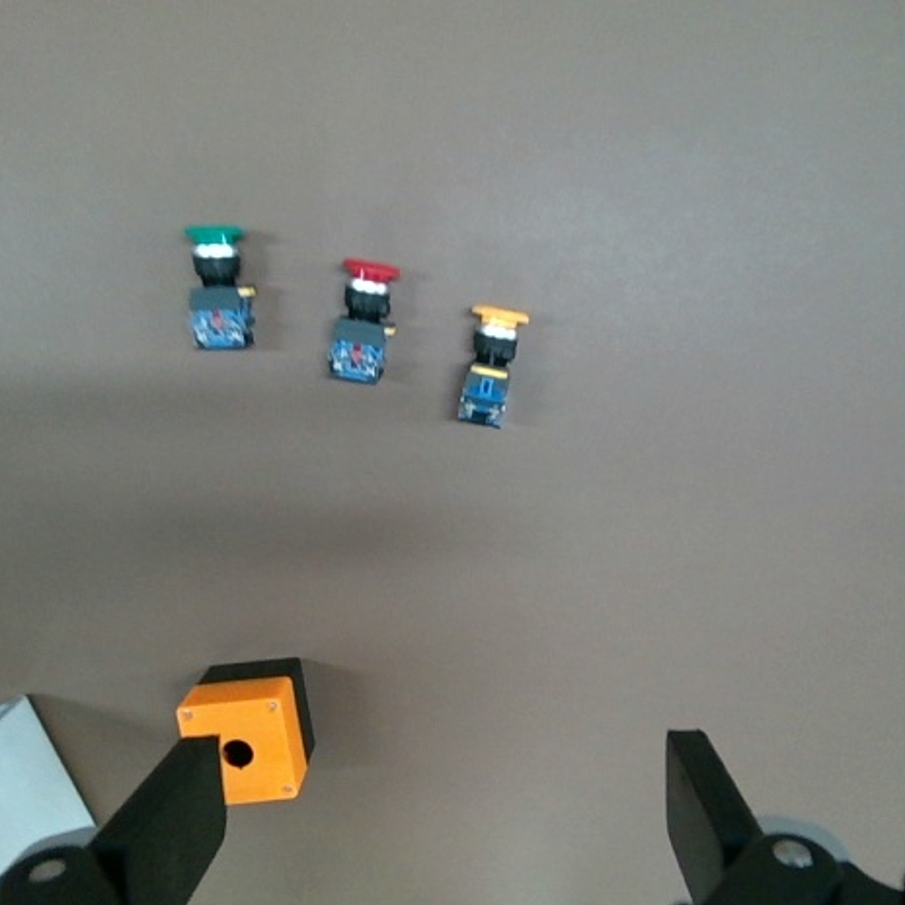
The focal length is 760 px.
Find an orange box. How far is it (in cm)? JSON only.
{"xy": [244, 703], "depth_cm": 51.5}
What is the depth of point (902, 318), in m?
0.529
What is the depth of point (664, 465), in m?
0.549
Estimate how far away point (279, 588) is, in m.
0.563
